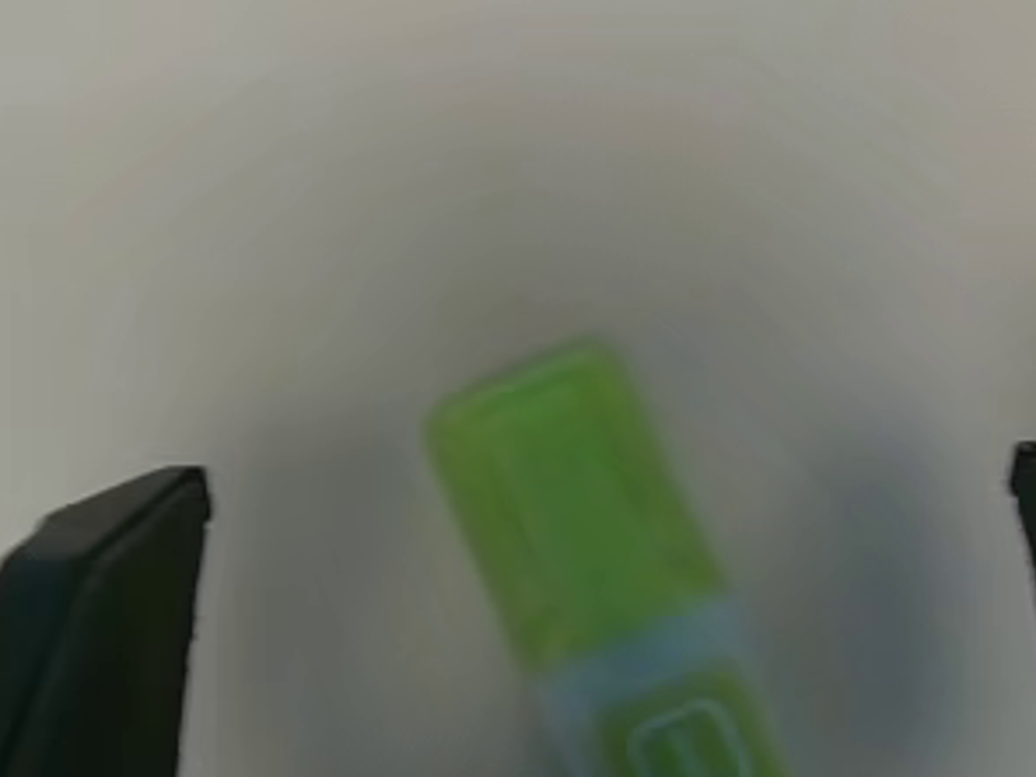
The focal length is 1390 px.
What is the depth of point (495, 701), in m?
0.164
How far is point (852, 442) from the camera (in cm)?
17.0
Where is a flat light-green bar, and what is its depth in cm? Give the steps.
Position in the image: (652, 694)
Endpoints: (559, 749), (748, 667)
Size in pixels = √((748 - 559)² + (749 - 667)²) = 206 px
Real size ≈ 2.3 cm
Distance from the camera = focal length × real size / size in pixels = 1390 × 2.3 / 206 = 15.5 cm
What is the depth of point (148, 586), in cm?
10.8
